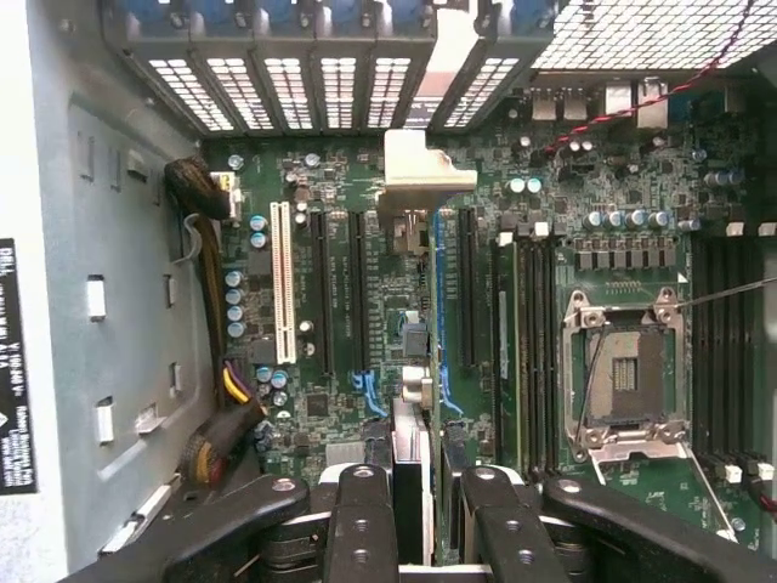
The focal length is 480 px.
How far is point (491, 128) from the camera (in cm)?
27.3
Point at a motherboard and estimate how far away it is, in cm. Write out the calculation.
Position in the image: (560, 270)
Opposite edges: (229, 332), (758, 321)
Apparent span = √((758 − 229)² + (332 − 321)²) = 529 px
True span ≈ 31.5 cm
Distance = focal length × true span / apparent span = 480 × 31.5 / 529 = 28.6 cm
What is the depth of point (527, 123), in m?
0.271
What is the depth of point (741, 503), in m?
0.297
